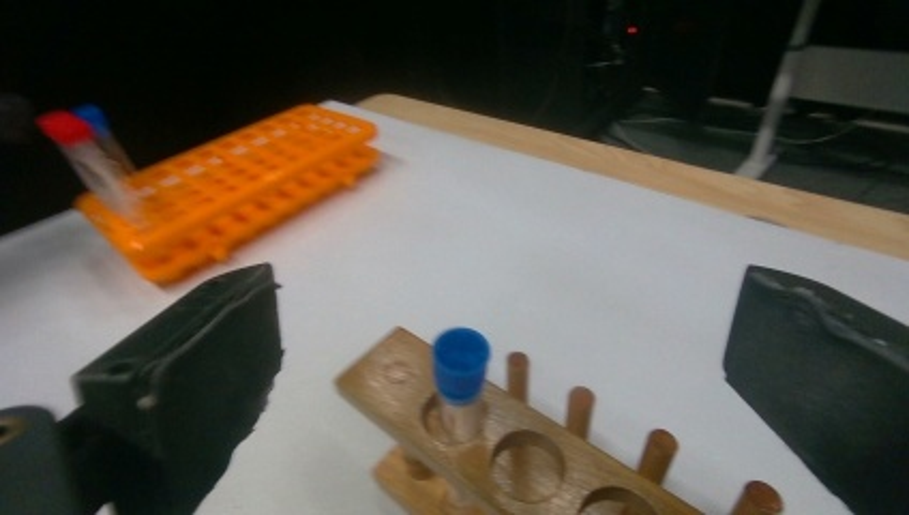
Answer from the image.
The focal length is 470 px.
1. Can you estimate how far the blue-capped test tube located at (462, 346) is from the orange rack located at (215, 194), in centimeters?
32.6 cm
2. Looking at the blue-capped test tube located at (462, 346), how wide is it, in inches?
0.5 in
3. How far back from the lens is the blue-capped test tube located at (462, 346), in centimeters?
13.0 cm
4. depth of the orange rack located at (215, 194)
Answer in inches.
14.9 in
